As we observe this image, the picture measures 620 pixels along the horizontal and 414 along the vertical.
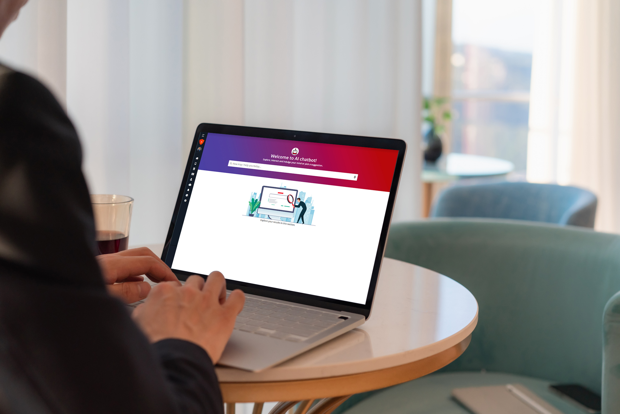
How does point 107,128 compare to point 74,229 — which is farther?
point 107,128

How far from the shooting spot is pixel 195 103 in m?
1.75

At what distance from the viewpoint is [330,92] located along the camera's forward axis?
6.79ft

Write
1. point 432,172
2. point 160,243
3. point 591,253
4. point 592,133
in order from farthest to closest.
point 592,133
point 432,172
point 160,243
point 591,253

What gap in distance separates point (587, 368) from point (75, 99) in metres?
1.50

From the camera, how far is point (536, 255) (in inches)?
51.6

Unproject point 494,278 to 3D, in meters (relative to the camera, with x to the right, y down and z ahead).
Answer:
(0.46, 0.18, 1.35)

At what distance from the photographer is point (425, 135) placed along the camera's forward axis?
2.99 metres

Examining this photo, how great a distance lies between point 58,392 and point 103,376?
0.03 metres

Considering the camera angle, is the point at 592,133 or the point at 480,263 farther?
the point at 592,133

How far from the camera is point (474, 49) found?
4203 millimetres

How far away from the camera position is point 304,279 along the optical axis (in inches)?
31.5

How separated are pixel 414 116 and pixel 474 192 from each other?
0.41m

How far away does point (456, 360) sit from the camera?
1343mm

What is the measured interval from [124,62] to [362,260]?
46.3 inches

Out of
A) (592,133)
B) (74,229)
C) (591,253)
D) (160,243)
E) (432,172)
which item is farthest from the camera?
(592,133)

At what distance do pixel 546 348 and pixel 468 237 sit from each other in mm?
315

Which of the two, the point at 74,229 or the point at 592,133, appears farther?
the point at 592,133

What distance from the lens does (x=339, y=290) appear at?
771 millimetres

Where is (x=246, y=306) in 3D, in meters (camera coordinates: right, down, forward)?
(-0.09, 0.14, 0.76)

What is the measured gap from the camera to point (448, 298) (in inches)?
35.1

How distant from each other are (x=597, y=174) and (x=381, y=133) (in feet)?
7.96

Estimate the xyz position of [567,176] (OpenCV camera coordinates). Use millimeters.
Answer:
(1891, -222, 4004)
